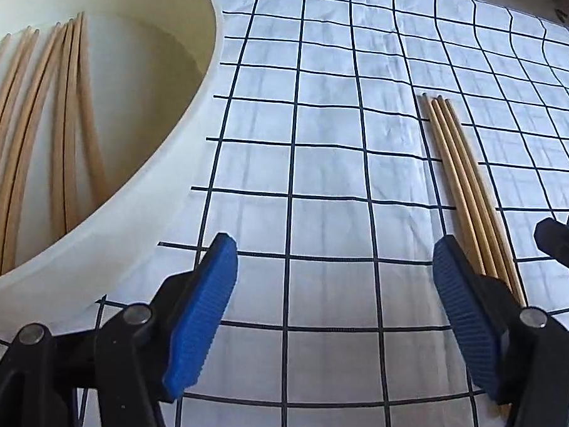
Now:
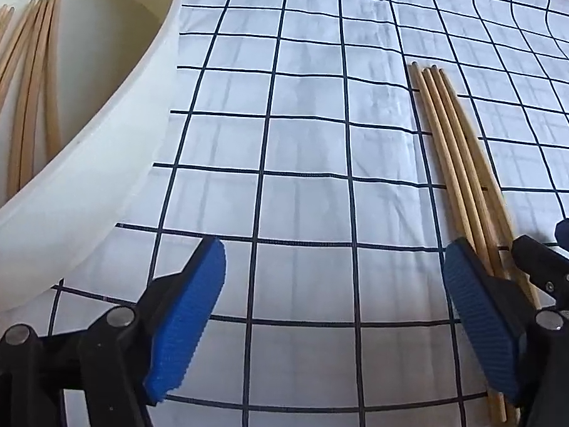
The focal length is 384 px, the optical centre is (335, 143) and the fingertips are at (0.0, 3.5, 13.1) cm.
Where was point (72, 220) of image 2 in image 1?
[128, 239]
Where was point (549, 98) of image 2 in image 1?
[546, 124]
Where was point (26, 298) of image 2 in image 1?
[71, 313]
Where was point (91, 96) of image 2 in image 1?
[128, 122]
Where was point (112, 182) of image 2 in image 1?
[163, 205]
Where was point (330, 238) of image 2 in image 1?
[354, 254]
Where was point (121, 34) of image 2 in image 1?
[152, 62]
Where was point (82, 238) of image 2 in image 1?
[130, 256]
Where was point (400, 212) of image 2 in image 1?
[415, 230]
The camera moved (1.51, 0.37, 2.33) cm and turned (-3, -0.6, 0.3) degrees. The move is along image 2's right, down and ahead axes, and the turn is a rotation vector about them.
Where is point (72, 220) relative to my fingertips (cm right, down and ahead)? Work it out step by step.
Match in image 1: (128, 239)
Lens distortion: too large to triangulate
Depth ≈ 11.4 cm
Right of the camera ≈ -9.6 cm
Down from the camera ≈ 2.8 cm
Offset = (right, down, depth) - fingertips = (-9.6, 2.8, 11.4) - (0.0, 3.5, 13.1) = (-9.6, -0.7, -1.7) cm
Between the fingers? no
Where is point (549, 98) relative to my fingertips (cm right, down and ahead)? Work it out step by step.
Match in image 1: (546, 124)
Lens distortion: too large to triangulate
Depth ≈ 28.8 cm
Right of the camera ≈ 18.2 cm
Down from the camera ≈ -3.8 cm
Offset = (right, down, depth) - fingertips = (18.2, -3.8, 28.8) - (0.0, 3.5, 13.1) = (18.2, -7.3, 15.7) cm
Between the fingers? no
